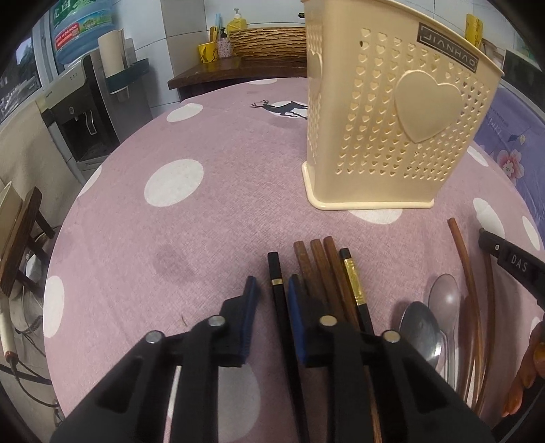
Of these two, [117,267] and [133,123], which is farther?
[133,123]

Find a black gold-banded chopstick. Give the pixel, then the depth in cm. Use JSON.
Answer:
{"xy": [353, 283], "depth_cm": 12.3}

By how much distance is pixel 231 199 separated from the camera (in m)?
0.174

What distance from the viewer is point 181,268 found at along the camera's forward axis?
0.453 feet

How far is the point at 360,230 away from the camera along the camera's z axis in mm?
152

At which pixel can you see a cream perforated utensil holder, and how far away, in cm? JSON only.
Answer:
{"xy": [392, 112], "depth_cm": 9.2}

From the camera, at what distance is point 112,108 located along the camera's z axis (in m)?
0.476

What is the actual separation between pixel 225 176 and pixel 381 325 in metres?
0.180

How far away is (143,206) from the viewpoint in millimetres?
176

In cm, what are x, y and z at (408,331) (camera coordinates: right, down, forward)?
(7.9, 6.0, 9.1)

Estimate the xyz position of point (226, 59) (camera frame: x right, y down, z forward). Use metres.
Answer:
(-0.207, -0.742, 0.677)

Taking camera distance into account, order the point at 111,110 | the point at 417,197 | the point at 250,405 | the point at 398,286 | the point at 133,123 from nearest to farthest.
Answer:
the point at 250,405 → the point at 398,286 → the point at 417,197 → the point at 111,110 → the point at 133,123

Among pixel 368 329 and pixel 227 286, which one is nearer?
pixel 368 329

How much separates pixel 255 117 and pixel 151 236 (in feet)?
0.704

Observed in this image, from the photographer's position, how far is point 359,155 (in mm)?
122

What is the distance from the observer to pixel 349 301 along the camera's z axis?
116 millimetres

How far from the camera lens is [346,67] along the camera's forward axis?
0.243 ft

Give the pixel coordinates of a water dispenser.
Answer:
[78,112]

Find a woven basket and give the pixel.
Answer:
[266, 44]

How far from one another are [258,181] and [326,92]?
10.8cm

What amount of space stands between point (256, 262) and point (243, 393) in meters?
0.086
